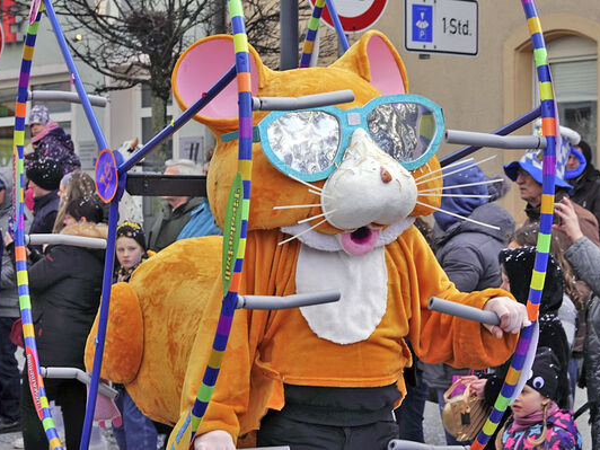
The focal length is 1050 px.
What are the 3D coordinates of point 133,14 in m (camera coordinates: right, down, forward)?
(-1.67, -2.11, 10.54)

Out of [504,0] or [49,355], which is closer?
[49,355]

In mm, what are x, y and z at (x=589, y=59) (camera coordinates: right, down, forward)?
(2921, -1674, 10616)

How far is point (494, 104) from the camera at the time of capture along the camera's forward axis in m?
11.3

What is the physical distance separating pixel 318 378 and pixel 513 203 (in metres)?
8.25

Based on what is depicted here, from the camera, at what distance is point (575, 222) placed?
463cm

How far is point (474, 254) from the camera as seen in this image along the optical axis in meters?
5.13

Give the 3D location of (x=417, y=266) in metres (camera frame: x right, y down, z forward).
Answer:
(0.36, 0.13, 3.19)

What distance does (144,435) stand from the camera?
16.0ft

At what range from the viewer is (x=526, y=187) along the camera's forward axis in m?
5.32

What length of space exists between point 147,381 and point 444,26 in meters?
2.84

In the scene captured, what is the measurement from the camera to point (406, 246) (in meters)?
3.14

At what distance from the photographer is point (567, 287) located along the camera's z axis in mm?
5211

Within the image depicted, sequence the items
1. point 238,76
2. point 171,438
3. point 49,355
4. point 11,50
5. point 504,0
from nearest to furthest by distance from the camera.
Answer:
1. point 238,76
2. point 171,438
3. point 49,355
4. point 504,0
5. point 11,50

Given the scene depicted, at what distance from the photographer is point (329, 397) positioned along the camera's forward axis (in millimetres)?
2955

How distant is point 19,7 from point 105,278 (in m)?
10.00

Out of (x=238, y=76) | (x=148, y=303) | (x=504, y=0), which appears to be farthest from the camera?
(x=504, y=0)

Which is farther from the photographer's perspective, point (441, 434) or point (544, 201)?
point (441, 434)

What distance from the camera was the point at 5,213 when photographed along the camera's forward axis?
8.11 meters

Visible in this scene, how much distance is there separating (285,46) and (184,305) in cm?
105

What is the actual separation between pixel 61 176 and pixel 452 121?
5.75 meters

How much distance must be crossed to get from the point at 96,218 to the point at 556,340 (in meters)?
2.54

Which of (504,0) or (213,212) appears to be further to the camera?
(504,0)
